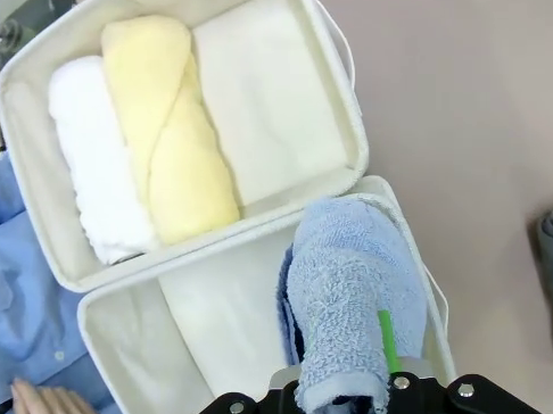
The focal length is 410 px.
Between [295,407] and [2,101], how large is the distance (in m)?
0.370

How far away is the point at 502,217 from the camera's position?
0.365m

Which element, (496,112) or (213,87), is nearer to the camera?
(496,112)

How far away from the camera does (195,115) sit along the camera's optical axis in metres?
0.365

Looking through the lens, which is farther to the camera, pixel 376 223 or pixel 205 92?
pixel 205 92

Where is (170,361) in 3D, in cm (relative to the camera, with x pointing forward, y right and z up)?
(41.3, -11.7, -16.4)

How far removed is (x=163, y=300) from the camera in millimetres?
436

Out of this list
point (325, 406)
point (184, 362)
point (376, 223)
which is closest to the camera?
point (325, 406)

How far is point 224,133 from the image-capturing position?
411 mm

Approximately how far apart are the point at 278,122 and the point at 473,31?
0.218 metres

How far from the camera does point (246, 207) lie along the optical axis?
0.411 m

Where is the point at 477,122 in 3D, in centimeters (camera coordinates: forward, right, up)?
(36.0, 19.3, 8.4)

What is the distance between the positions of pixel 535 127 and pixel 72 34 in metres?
0.445

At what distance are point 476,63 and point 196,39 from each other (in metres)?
0.285

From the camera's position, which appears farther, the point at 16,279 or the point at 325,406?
the point at 16,279

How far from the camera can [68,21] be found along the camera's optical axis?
0.956ft

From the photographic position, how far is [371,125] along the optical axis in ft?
1.259

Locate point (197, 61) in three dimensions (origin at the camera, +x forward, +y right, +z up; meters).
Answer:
(0.407, -0.084, 0.151)

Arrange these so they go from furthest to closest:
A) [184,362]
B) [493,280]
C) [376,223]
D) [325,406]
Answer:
[184,362] → [493,280] → [376,223] → [325,406]

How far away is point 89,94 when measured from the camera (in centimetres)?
35.7

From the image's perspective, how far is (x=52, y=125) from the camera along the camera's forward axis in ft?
1.209

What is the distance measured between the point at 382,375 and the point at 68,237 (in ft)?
1.100

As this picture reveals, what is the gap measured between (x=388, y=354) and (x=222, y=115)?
1.104ft
